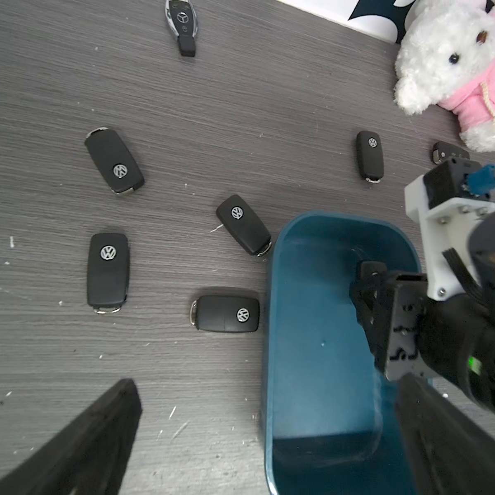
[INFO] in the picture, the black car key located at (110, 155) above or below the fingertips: Above.
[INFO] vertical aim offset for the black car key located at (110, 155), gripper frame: Up 3.2cm.
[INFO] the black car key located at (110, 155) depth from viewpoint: 28.1cm.
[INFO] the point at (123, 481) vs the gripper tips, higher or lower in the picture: Lower.
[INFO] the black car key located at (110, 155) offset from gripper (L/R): Left 15.5cm.
